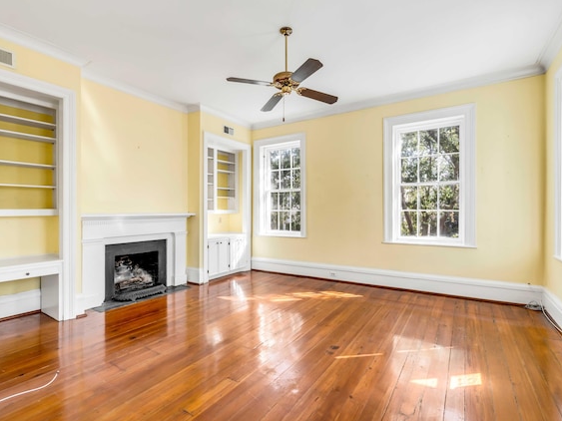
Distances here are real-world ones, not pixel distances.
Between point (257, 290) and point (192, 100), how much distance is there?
319cm

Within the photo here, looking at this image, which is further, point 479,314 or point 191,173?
point 191,173

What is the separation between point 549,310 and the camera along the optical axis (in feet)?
11.3

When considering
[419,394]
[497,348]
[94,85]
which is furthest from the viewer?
[94,85]

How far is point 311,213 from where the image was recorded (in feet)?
18.0

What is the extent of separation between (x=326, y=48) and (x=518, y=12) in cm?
174

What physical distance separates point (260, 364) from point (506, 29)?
3.88 m

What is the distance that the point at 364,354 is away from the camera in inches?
103

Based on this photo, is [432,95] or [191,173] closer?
[432,95]

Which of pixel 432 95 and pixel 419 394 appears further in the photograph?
pixel 432 95

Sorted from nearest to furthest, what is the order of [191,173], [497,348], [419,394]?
[419,394], [497,348], [191,173]

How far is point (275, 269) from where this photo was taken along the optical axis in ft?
19.4

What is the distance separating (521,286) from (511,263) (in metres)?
0.30

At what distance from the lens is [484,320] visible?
11.0 feet

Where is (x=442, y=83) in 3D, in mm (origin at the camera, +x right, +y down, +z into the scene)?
(2252, -1773, 4211)

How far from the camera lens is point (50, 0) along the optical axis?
102 inches

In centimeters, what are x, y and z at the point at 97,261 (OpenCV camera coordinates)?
(-238, 67, 398)

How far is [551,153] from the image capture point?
346 centimetres

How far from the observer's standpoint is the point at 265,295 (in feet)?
14.5

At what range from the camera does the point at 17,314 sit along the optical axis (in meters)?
3.50

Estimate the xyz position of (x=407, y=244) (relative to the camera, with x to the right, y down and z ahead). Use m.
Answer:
(1.93, 0.52, 4.60)

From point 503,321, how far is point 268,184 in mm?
4295

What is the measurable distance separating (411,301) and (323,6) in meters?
3.60
